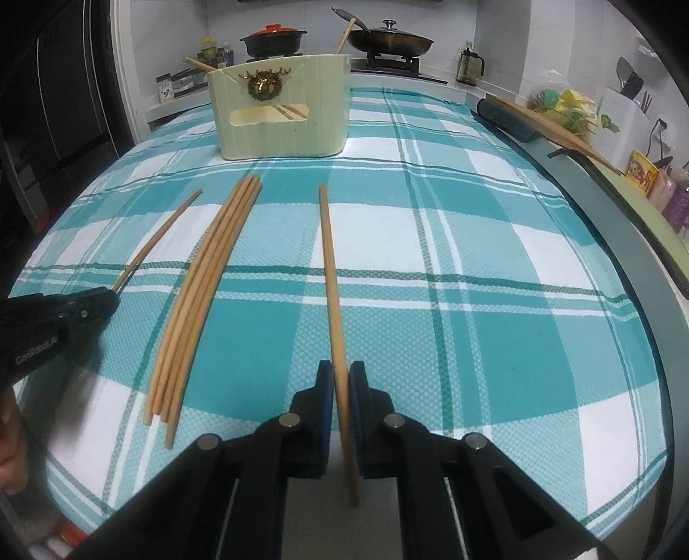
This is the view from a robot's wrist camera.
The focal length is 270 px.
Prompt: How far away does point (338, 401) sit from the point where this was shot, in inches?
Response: About 4.5in.

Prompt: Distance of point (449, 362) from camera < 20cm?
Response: Yes.

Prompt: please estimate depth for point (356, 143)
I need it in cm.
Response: About 29.7cm.

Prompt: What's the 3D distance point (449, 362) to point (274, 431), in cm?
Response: About 9.6cm.

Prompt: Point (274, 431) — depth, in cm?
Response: About 7.1cm.

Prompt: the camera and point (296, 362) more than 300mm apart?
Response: No.

